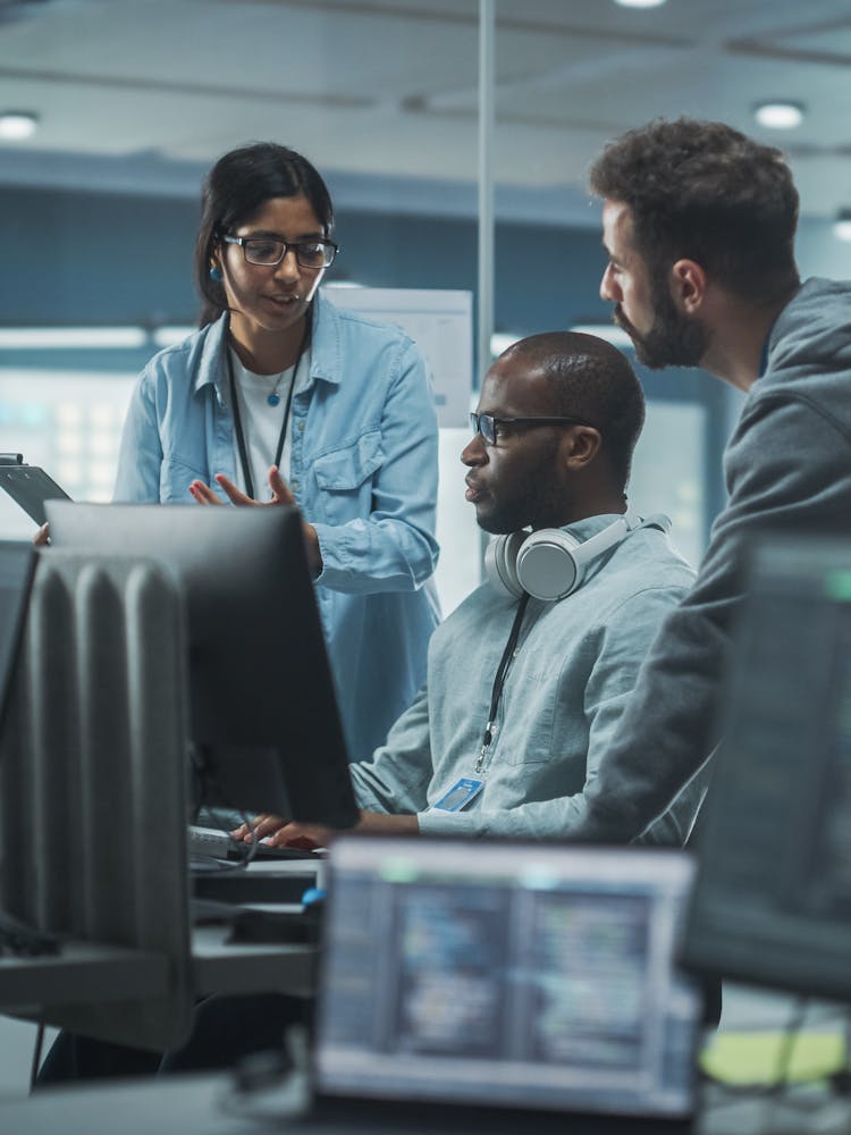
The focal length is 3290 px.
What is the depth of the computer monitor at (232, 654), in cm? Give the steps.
Edges: (49, 505), (351, 825)
Physical size ≈ 39.2 cm
Size in pixels = √((351 - 49)² + (825 - 505)²) = 440 px
Distance = focal length · physical size / size in pixels = 3290 · 39.2 / 440 = 293.1 cm
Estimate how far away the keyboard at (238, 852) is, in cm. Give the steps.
Edges: (189, 840), (323, 856)
Physical size ≈ 13.6 cm
Size in pixels = √((323 - 189)² + (856 - 840)²) = 135 px
Distance = focal length · physical size / size in pixels = 3290 · 13.6 / 135 = 331.4 cm
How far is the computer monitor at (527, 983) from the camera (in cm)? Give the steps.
Edges: (316, 995), (698, 995)
Physical size ≈ 28.1 cm
Size in pixels = 698 - 316 = 382 px
Distance = focal length · physical size / size in pixels = 3290 · 28.1 / 382 = 242.0 cm
